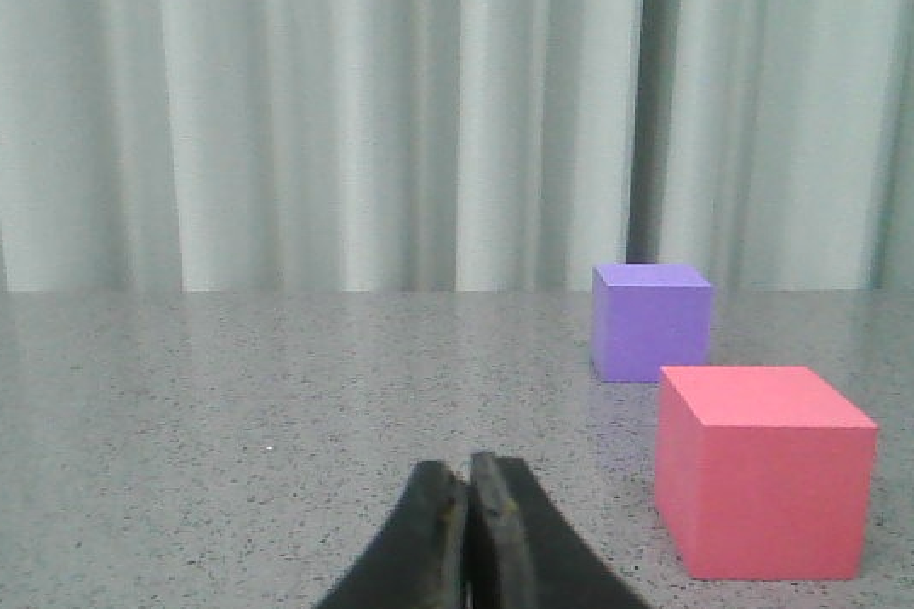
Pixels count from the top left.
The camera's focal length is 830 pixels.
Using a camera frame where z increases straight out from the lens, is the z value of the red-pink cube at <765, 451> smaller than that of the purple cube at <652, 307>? Yes
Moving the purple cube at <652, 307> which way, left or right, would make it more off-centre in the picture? Right
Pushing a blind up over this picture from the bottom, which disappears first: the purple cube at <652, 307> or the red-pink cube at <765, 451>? The red-pink cube
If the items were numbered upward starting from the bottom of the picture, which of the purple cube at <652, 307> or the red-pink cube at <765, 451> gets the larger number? The purple cube
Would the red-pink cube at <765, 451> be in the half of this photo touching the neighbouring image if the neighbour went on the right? Yes
